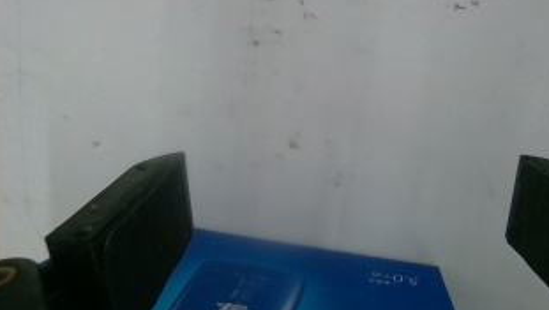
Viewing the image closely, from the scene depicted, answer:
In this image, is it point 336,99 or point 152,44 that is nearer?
point 336,99

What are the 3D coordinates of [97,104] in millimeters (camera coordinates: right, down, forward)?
(-133, -38, 304)

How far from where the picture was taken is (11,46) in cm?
31.0

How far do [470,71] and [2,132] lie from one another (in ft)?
1.174

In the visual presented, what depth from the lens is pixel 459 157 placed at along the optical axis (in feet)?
0.829

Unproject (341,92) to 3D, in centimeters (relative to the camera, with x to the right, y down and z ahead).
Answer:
(4.7, -4.3, 26.1)

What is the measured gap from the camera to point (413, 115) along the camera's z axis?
0.832 feet

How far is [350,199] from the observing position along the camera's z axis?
275 mm

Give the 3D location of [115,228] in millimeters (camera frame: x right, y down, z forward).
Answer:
(-27, 12, 68)

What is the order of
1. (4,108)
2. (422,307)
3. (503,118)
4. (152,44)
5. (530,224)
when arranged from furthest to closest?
(4,108), (152,44), (503,118), (422,307), (530,224)

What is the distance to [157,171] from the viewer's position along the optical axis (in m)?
0.087

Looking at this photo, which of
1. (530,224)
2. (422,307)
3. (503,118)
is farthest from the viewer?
(503,118)

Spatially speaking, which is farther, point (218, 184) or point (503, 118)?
point (218, 184)

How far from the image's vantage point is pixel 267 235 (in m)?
0.295

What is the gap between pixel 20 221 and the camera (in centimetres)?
34.1

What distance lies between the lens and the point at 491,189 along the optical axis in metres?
0.252

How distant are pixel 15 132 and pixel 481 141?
1.162ft

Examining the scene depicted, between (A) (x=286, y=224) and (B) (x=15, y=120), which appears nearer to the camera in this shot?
(A) (x=286, y=224)

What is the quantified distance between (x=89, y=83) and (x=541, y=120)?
0.324 metres

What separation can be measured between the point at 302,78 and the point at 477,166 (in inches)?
5.32

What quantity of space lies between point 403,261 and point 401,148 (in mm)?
85

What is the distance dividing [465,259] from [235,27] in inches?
9.17

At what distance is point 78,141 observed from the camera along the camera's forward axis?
1.030 feet
